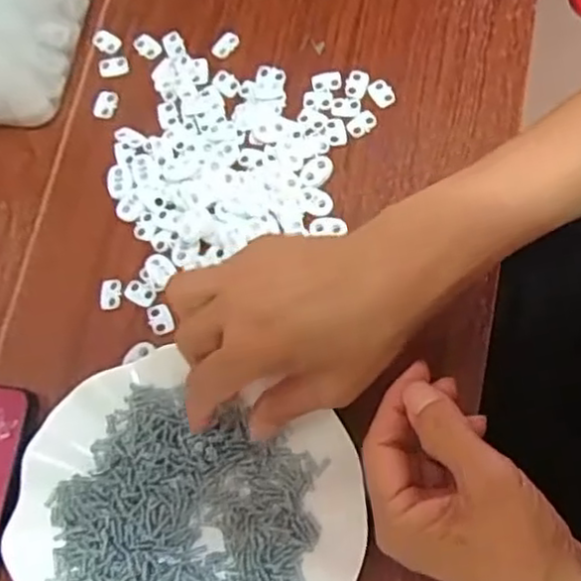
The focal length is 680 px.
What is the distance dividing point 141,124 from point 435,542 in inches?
13.05

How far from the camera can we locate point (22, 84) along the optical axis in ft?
1.506

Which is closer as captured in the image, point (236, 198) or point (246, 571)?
point (246, 571)

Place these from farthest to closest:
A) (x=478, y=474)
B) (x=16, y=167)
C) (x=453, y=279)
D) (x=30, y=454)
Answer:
(x=16, y=167)
(x=30, y=454)
(x=453, y=279)
(x=478, y=474)

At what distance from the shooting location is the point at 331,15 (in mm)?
475

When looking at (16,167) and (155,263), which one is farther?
(16,167)

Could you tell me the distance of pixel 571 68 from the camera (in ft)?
3.403

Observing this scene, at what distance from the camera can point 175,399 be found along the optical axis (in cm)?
38.6

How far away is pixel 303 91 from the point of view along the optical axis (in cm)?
45.5

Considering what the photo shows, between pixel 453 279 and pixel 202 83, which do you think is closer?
pixel 453 279

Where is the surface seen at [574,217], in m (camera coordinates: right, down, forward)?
(0.149, -0.038, 0.340)

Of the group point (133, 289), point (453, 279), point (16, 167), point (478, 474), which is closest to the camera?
point (478, 474)

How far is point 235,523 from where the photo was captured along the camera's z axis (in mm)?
364

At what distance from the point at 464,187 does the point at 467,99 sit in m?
0.137

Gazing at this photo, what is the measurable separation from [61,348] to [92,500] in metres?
0.105

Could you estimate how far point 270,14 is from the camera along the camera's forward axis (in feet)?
1.589

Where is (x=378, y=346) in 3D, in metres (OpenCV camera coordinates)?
(0.041, 0.026, 0.306)

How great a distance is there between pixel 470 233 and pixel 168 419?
0.638ft

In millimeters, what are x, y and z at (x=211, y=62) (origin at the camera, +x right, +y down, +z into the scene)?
(-46, -145, 478)

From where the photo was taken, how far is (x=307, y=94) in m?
0.454

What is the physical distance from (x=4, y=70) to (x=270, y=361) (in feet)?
0.841

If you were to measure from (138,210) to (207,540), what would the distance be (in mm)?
206

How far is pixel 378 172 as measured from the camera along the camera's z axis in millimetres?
426
